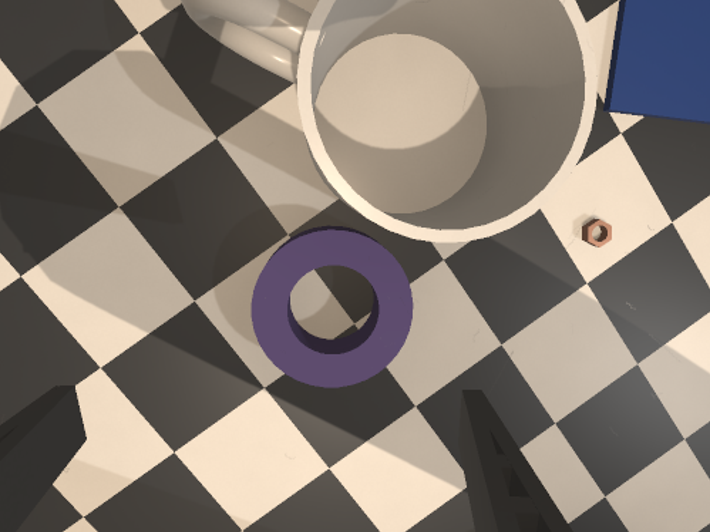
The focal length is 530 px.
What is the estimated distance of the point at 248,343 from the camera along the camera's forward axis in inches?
8.01

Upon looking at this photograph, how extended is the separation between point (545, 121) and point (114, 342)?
167mm

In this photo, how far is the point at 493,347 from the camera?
0.691ft

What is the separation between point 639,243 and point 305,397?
14.8 centimetres

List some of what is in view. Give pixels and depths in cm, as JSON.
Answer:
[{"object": "mug", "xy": [426, 77], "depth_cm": 18.9}, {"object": "nut", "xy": [603, 232], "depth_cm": 20.4}]

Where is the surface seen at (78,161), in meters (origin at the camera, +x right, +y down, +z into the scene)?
(-0.097, -0.037, 0.190)

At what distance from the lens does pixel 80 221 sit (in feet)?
0.632

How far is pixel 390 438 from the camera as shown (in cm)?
21.4

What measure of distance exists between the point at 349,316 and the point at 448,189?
62mm

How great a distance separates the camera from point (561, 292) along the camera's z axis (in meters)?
0.209

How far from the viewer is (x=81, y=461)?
0.206 m

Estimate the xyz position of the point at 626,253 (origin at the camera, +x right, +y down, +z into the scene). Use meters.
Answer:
(0.111, -0.005, 0.209)

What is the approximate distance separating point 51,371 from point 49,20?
0.123 metres

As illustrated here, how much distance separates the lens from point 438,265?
20.4cm

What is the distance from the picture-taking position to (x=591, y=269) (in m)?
0.209
